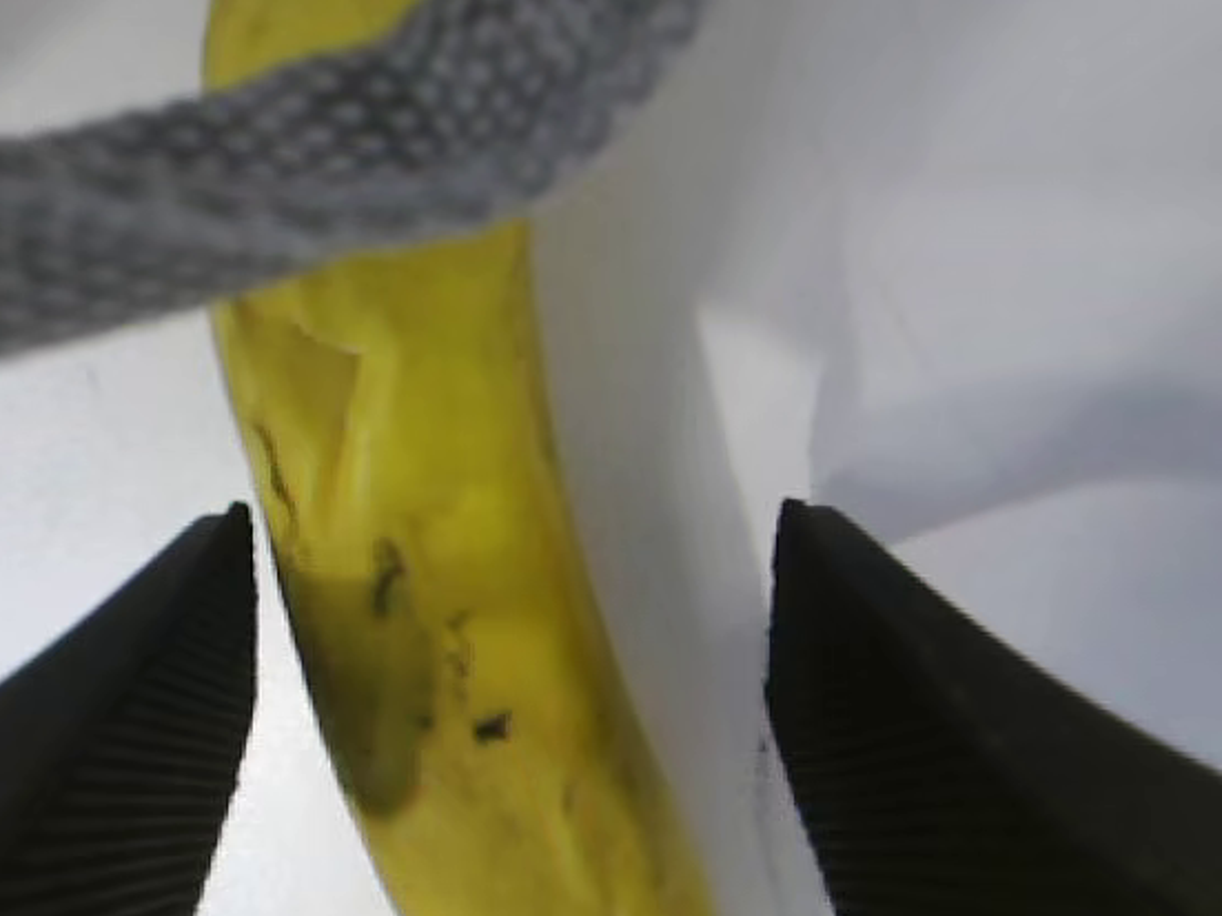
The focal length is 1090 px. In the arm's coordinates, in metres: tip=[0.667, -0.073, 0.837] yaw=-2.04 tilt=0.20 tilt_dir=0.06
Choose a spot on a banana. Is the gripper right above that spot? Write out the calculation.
Banana: at (491, 750)
Where the gripper would land: (506, 582)
Error right in the image: about -0.001 m
Error up in the image: about -0.014 m
Image right, in the arm's axes = (cos(yaw), sin(yaw)) = (cos(-2.04), sin(-2.04)) = (-0.452, -0.892)
Image up, in the arm's axes = (-sin(yaw), cos(yaw)) = (0.892, -0.452)
Move = error right * image right + error up * image up = -0.001 * (-0.452, -0.892) + (-0.014) * (0.892, -0.452) = (-0.012, 0.007) m
Target = tip + move = (0.667, -0.073) + (-0.012, 0.007) = (0.655, -0.066) m
Distance to move = sqrt((-0.012)^2 + 0.007^2) = 0.014 m
Lined up (within 0.02 m)? 0.014 < 0.02, so yes
